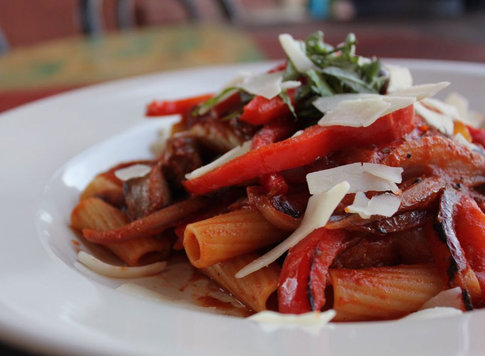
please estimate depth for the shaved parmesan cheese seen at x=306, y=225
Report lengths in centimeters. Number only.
28.4
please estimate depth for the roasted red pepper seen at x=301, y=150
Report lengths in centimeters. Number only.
30.4
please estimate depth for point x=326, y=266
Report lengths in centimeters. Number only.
28.4
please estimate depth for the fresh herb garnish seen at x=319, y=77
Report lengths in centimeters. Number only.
33.9
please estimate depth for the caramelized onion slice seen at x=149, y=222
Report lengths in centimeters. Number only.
33.1
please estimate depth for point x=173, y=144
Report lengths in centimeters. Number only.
35.1
